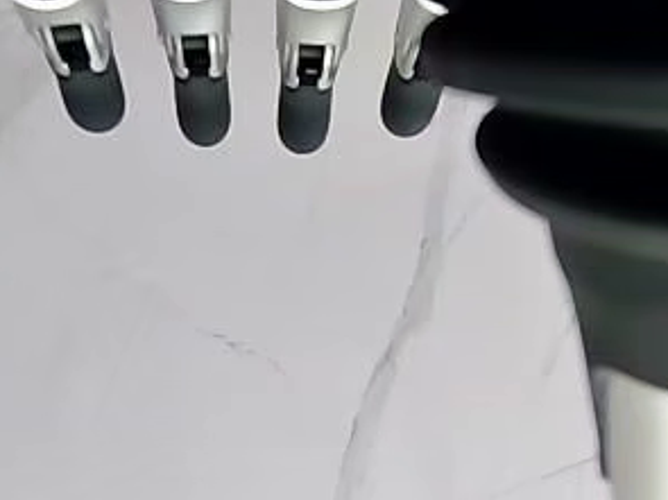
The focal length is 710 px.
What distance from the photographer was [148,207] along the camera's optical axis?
0.65 metres

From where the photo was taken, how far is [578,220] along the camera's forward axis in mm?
69

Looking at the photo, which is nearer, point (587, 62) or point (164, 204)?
point (587, 62)

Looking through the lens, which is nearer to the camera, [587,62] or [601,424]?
[587,62]

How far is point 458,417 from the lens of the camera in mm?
879

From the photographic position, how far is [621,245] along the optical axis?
6.7 centimetres

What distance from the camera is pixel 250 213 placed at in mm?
716

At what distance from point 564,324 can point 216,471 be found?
63.0 cm

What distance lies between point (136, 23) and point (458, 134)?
46.1cm

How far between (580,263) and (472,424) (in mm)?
863

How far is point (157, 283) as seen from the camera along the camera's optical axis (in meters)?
0.64

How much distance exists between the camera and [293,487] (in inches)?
27.55

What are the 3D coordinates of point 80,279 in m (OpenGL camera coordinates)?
(-0.217, -0.025, -0.594)

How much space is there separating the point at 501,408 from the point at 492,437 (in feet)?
0.14

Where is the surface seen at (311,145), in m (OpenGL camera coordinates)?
(-0.006, 0.026, -0.180)

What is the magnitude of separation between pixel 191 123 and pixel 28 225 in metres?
0.45

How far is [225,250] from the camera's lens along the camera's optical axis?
689mm

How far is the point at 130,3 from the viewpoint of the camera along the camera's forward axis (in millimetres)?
668

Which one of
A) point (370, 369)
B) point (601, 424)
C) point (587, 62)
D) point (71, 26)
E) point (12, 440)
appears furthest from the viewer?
point (370, 369)

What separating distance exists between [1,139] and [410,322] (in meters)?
0.49

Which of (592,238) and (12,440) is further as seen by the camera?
(12,440)

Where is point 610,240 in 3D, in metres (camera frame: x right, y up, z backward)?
(0.026, 0.001, -0.068)

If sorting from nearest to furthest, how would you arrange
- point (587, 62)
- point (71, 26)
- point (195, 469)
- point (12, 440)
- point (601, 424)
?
point (587, 62) → point (601, 424) → point (71, 26) → point (12, 440) → point (195, 469)
